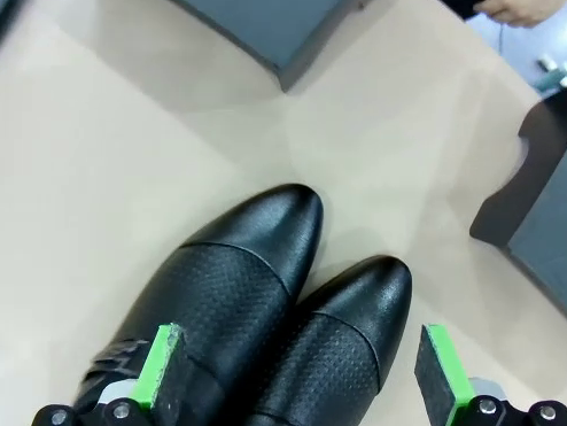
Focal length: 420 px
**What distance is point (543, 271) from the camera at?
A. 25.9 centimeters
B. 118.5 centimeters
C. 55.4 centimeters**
A

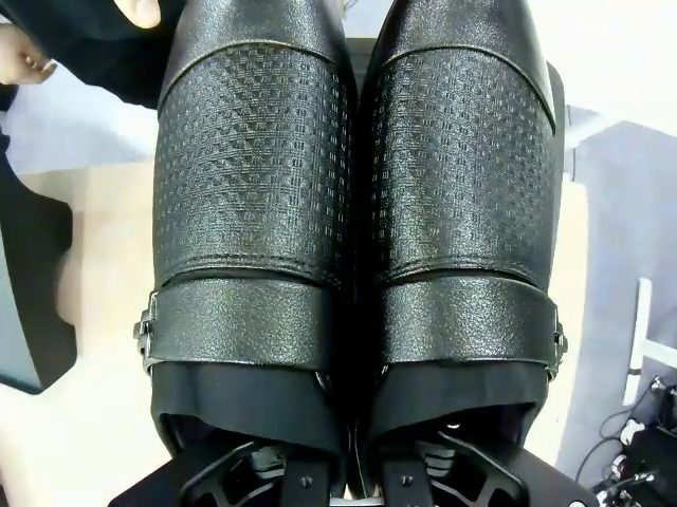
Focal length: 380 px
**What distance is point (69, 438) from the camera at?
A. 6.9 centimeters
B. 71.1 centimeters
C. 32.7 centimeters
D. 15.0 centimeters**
C

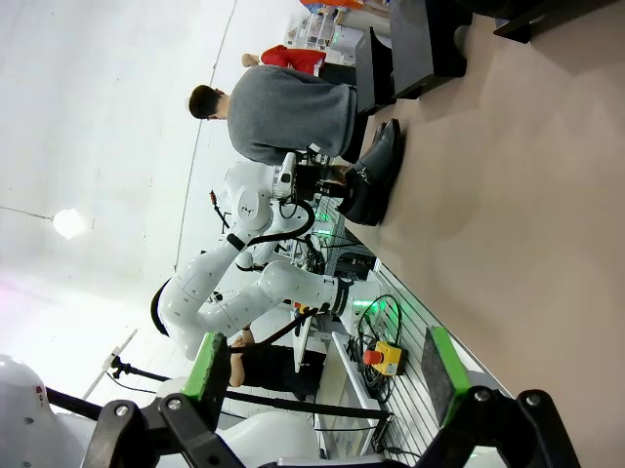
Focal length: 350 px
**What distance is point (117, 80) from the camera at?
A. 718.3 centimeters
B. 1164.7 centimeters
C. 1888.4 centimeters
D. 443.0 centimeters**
D

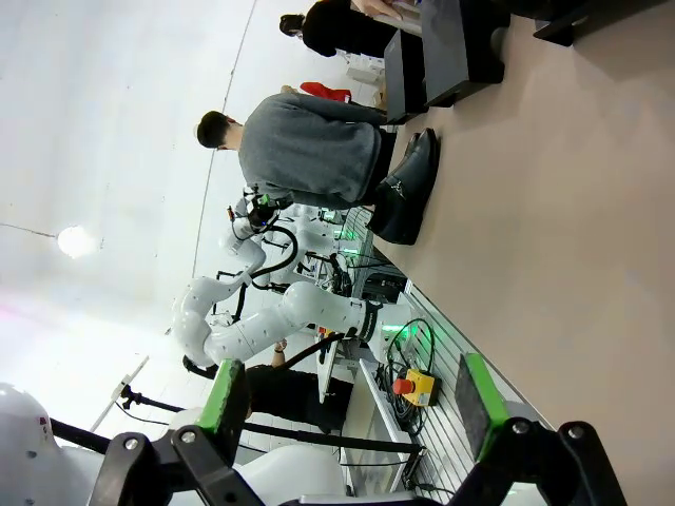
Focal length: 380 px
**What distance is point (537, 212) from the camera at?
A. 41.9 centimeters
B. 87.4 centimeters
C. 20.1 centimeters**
A

